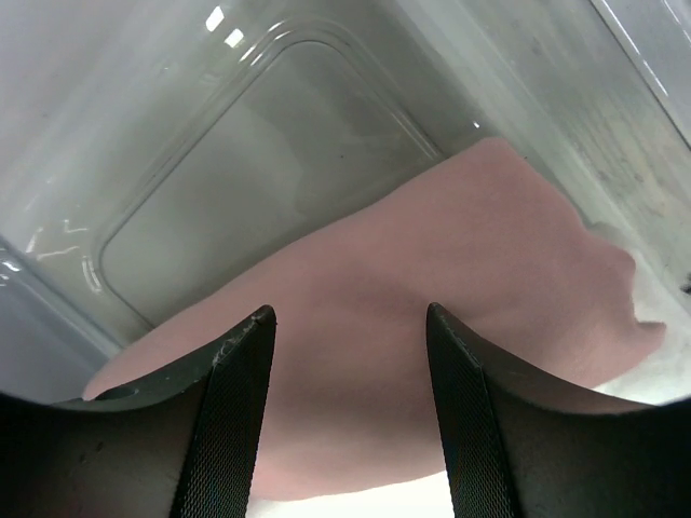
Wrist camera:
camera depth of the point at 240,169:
20.8 centimetres.
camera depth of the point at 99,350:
24.4 centimetres.
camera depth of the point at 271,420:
16.1 centimetres.
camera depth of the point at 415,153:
20.2 centimetres.
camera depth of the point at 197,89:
19.7 centimetres.
